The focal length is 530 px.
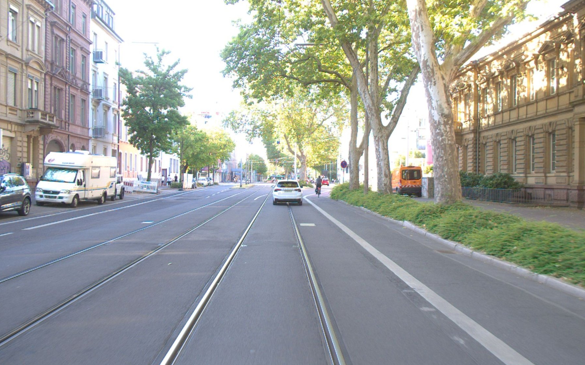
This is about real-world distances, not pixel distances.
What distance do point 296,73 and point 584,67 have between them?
2085 centimetres

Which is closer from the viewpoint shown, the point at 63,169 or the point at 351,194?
the point at 63,169

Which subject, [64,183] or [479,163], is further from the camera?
[479,163]

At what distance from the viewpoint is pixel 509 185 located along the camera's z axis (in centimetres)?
3450

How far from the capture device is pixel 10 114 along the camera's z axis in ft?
108

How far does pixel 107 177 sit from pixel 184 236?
66.7ft

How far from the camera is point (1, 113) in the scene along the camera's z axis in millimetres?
31713

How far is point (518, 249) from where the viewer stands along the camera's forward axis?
10292mm

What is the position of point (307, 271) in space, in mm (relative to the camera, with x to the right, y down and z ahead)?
(243, 1401, 8719)

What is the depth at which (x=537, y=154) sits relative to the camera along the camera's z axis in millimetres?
32680

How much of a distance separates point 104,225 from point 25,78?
22454 millimetres

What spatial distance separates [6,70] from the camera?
32.4m

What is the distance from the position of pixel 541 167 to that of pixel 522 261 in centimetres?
2509

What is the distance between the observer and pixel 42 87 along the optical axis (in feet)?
122

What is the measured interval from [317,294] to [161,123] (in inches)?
1868

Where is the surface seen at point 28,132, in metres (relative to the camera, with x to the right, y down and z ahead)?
(-17.49, -3.18, 35.02)

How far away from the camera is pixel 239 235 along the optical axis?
45.7 ft

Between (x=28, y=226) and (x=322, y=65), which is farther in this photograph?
(x=322, y=65)

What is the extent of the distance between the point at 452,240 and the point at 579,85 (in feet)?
60.7

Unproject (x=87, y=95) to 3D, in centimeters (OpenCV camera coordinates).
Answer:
(-1826, -736, 4704)

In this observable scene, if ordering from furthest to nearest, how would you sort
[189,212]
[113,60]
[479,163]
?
[113,60] → [479,163] → [189,212]

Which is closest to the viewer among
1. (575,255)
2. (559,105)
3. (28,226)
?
(575,255)

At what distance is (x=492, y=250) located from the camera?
10772 mm
